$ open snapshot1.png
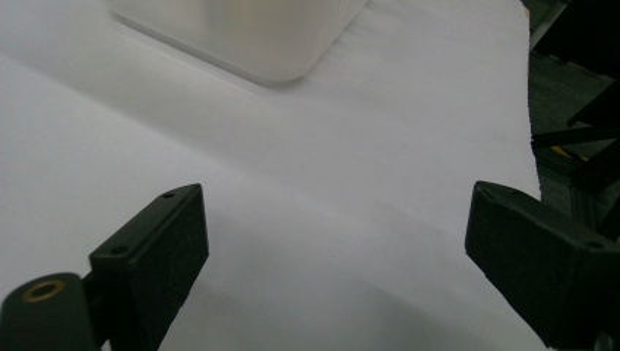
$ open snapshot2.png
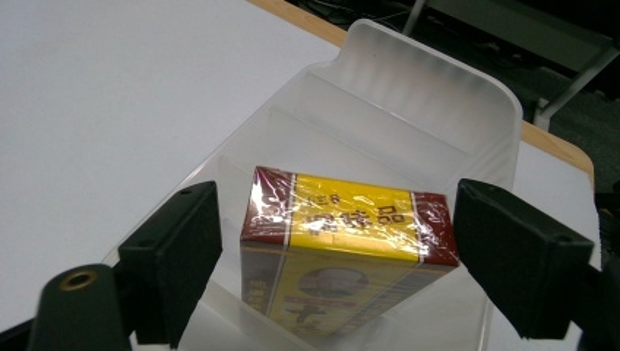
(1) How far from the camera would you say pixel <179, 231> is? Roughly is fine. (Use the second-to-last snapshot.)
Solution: 8 cm.
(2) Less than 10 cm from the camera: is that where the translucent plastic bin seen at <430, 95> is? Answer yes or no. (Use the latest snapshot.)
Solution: No.
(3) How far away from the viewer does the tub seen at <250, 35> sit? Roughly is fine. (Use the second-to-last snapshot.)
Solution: 15 cm.
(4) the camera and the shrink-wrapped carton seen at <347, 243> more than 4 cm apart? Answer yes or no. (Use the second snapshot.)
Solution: Yes.
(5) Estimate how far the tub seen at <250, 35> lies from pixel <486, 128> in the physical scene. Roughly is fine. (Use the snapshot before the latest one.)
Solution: 15 cm.
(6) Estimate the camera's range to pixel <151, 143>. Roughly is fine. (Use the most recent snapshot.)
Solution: 24 cm.
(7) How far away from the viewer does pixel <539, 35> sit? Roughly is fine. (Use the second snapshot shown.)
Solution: 136 cm.
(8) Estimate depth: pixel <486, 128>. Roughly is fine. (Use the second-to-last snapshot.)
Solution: 20 cm.
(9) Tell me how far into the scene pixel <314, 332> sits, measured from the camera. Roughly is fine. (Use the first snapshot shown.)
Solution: 11 cm.
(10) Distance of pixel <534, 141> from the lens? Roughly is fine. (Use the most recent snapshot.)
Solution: 36 cm.
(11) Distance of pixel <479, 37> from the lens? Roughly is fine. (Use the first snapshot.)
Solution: 28 cm.
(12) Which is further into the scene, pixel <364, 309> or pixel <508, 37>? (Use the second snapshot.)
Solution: Pixel <508, 37>.
